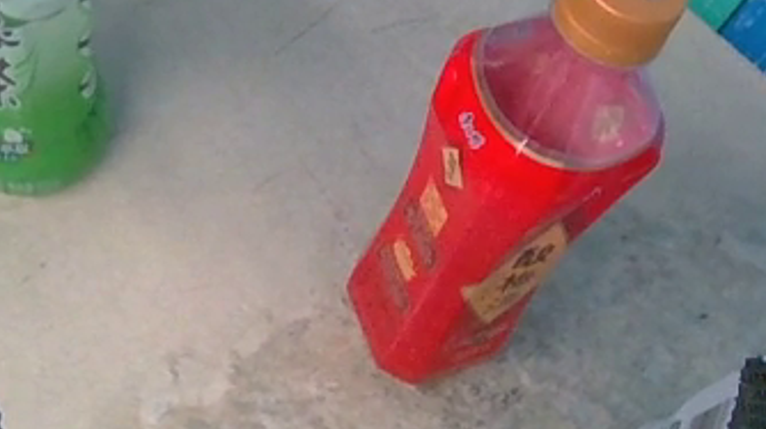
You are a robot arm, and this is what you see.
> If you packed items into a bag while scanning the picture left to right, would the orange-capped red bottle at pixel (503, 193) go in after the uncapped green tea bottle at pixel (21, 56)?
yes
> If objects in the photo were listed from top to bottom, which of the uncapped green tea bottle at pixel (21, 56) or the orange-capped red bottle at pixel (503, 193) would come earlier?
the uncapped green tea bottle
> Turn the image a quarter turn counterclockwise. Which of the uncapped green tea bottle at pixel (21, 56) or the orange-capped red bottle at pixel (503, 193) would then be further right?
the orange-capped red bottle
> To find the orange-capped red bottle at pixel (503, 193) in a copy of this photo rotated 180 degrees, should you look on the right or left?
left
